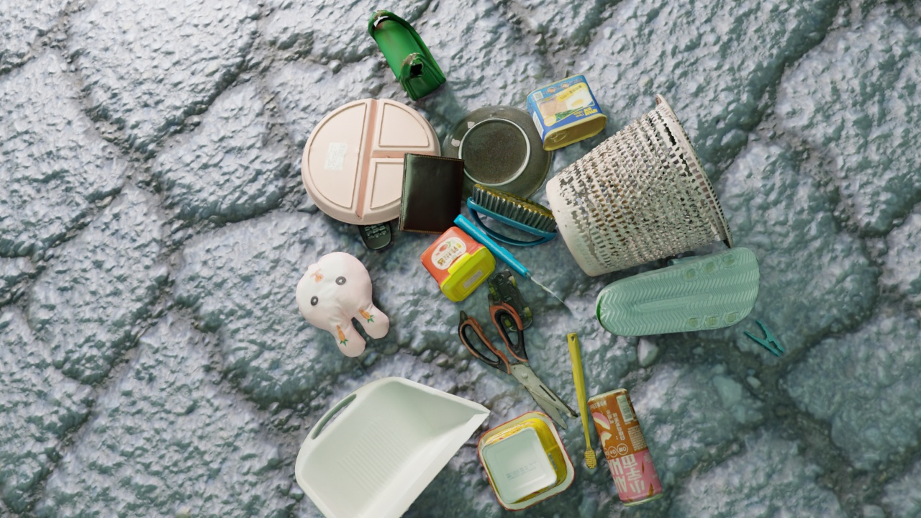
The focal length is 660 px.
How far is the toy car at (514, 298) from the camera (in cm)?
97.8
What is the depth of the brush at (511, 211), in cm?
99.6
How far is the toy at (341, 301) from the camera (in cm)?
101.7
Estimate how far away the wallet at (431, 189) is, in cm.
101.7
